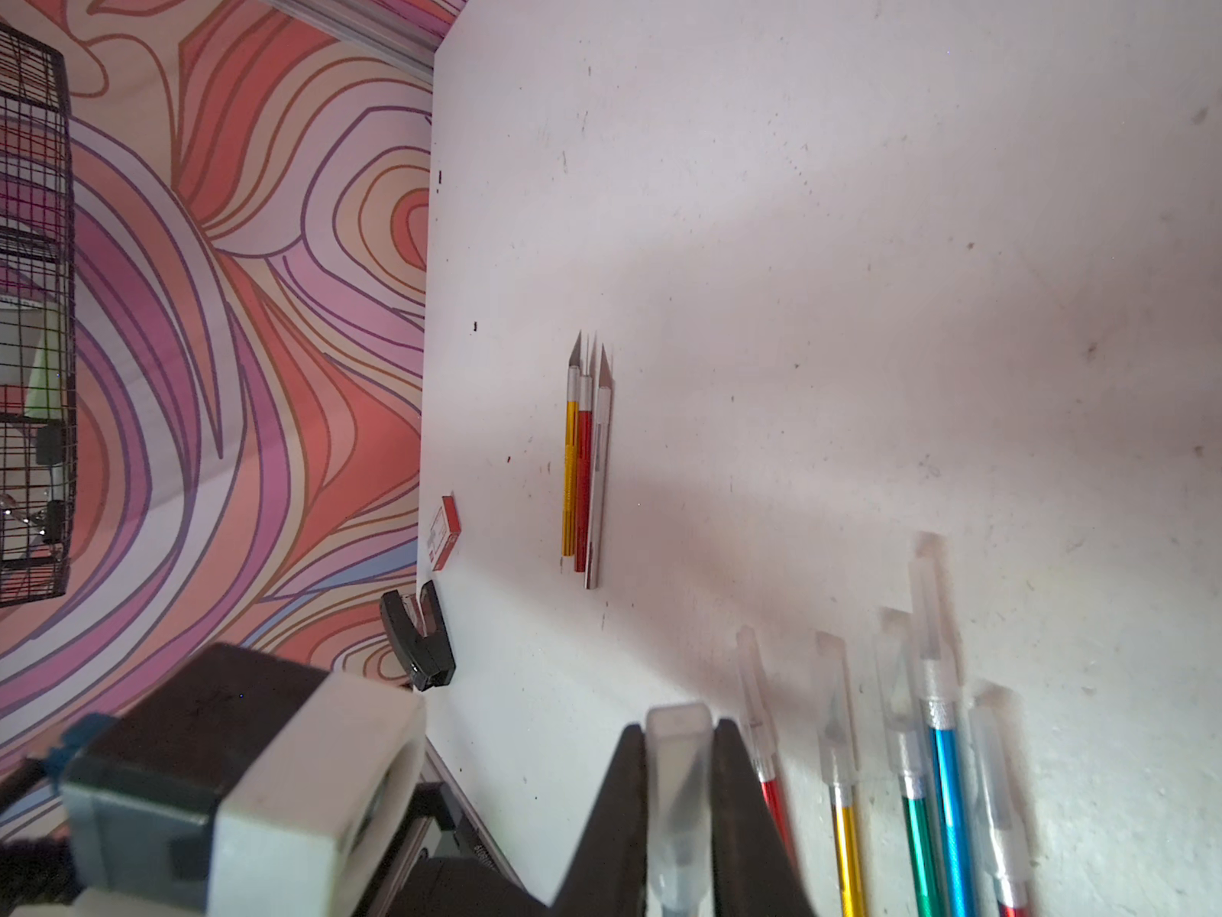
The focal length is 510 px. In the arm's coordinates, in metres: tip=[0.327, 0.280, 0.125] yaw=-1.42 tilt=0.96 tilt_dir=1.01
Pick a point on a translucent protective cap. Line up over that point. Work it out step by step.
Translucent protective cap: at (829, 689)
Going straight down, the gripper lands at: (688, 750)
Error right in the picture ≈ -0.041 m (measured parallel to the ground, though from here the point appears right of the landing spot)
Error up in the picture ≈ -0.021 m (measured parallel to the ground, though from here the point appears above the landing spot)
Picture right, in the arm's axes = (cos(yaw), sin(yaw)) = (cos(-1.42), sin(-1.42)) = (0.150, -0.989)
Picture up, in the arm's axes = (-sin(yaw), cos(yaw)) = (0.989, 0.150)
Move = error right × picture right + error up × picture up = -0.041 × (0.150, -0.989) + (-0.021) × (0.989, 0.150) = (-0.027, 0.037) m
New position = tip + move = (0.327, 0.280) + (-0.027, 0.037) = (0.300, 0.317) m
Distance to move = √((-0.027)² + 0.037²) = 0.046 m
Already lined up (within 0.02 m)? 0.046 ≥ 0.02, so no
